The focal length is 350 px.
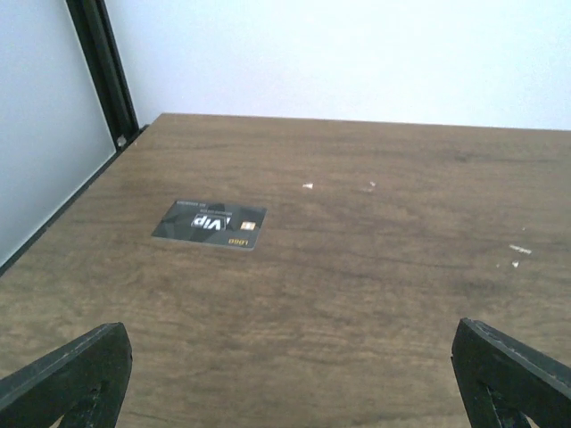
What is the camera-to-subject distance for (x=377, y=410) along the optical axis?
0.178 metres

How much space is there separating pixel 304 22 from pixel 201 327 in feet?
1.182

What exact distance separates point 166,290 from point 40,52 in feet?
0.957

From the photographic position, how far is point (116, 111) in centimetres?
47.0

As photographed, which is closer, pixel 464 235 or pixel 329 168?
pixel 464 235

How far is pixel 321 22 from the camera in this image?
40.5 centimetres

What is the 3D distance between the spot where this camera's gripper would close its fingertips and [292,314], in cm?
13.3

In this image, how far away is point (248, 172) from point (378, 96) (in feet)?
0.689

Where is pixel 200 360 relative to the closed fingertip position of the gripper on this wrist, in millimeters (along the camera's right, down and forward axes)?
(-52, 48, 104)

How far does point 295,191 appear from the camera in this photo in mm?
336

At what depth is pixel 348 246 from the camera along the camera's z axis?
275mm

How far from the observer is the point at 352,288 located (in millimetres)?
242

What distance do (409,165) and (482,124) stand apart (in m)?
0.163

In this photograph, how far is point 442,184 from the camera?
34.6 centimetres

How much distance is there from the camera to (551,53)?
399 mm

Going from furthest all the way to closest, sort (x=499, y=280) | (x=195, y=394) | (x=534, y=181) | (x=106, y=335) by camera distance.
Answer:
(x=534, y=181)
(x=499, y=280)
(x=195, y=394)
(x=106, y=335)

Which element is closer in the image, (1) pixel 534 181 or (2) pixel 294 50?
(1) pixel 534 181

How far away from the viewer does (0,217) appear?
312mm

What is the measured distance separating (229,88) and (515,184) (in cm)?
35.6

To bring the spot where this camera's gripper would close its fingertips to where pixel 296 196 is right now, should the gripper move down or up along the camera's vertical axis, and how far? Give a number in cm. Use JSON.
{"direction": "up", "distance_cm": 5.4}

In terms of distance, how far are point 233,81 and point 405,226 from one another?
302 mm

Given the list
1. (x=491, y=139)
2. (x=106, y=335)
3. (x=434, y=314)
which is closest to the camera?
(x=106, y=335)

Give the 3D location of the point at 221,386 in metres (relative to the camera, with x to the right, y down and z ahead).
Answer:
(-0.036, 0.092, 0.188)

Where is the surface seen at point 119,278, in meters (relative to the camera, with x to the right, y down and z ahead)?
(-0.121, 0.044, 0.249)

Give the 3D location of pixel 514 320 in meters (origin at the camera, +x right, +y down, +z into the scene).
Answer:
(0.143, 0.066, 0.220)

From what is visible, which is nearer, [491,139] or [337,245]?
[337,245]

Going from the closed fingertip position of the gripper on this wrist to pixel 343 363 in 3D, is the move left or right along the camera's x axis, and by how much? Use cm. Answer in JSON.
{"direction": "right", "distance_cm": 3.1}
